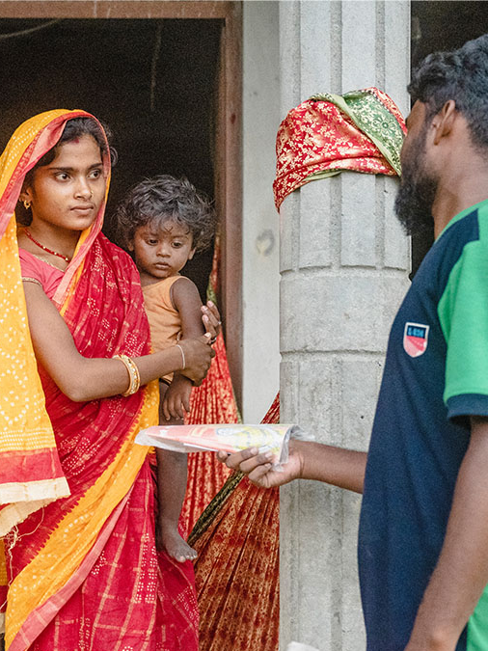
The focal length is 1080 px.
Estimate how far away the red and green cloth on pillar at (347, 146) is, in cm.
220.5
